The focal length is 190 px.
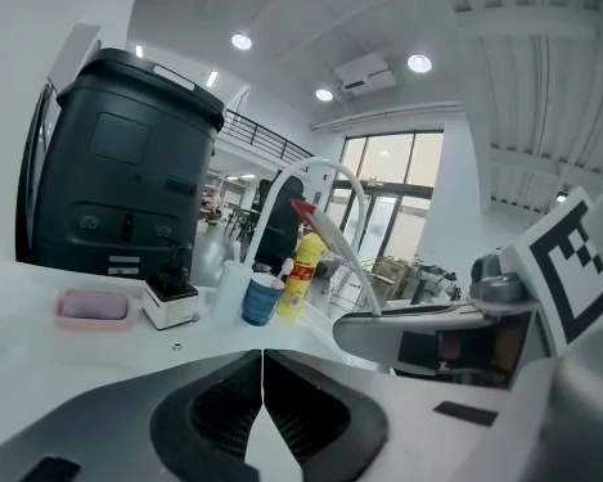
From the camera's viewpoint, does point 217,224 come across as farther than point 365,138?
No

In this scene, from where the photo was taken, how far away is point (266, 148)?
5579 millimetres

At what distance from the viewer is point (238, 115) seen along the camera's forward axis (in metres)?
4.780

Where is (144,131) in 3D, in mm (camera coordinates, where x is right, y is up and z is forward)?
(-423, 325, 401)

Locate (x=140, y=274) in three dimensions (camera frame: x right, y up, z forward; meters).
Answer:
(-0.513, -0.103, 0.486)

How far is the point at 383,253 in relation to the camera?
4.972 metres

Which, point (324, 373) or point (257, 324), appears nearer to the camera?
point (324, 373)

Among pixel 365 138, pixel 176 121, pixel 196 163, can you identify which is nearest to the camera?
pixel 176 121

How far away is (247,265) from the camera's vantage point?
13.33 inches

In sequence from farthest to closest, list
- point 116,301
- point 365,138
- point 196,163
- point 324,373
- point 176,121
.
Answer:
point 365,138 > point 196,163 > point 176,121 > point 116,301 > point 324,373

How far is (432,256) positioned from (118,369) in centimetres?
492.4

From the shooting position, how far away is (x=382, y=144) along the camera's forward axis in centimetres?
546.1

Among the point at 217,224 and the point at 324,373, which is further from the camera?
the point at 217,224

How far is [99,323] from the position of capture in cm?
16.1

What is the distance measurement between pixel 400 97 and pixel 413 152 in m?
1.447

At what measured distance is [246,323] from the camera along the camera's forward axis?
0.353 meters

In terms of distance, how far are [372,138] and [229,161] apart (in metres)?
4.385

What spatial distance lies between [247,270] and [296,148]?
6.538m

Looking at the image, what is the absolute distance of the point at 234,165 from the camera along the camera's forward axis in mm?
5219

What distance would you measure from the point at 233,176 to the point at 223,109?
5.243 meters

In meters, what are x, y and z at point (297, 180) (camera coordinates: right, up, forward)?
(-0.026, 0.559, 1.779)

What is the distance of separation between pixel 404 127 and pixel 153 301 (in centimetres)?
642.0

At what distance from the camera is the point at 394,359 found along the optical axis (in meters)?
0.113
